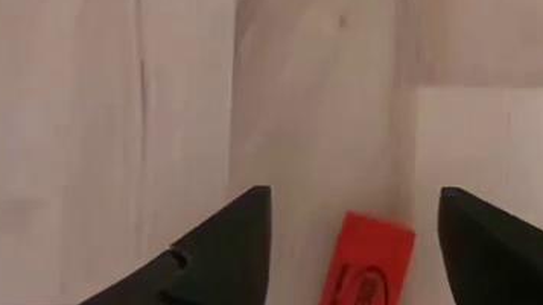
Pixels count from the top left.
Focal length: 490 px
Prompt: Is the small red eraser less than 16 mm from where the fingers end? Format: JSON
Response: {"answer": false}

